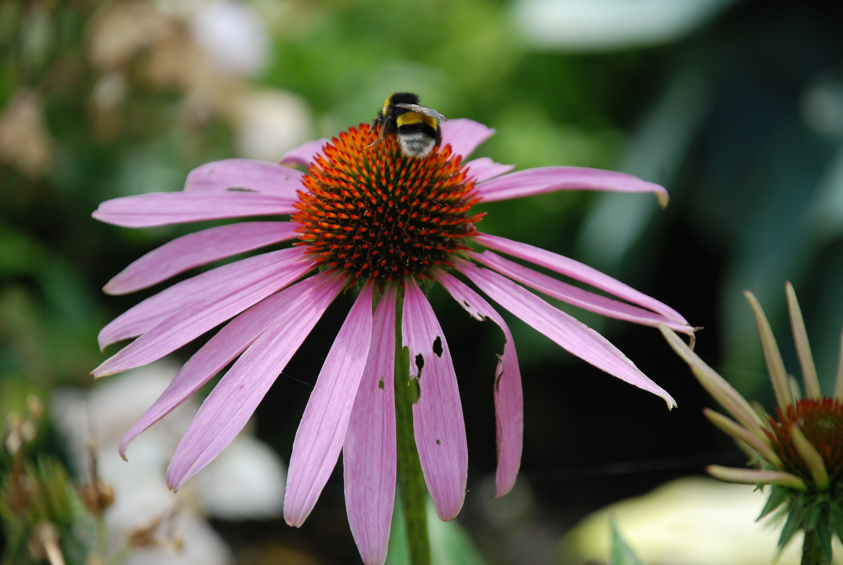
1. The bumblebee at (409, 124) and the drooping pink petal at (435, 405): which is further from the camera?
bumblebee
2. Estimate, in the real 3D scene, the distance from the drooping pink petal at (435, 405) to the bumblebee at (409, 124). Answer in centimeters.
6.4
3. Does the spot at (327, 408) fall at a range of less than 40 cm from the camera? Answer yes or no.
Yes
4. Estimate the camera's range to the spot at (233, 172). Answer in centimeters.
22.7
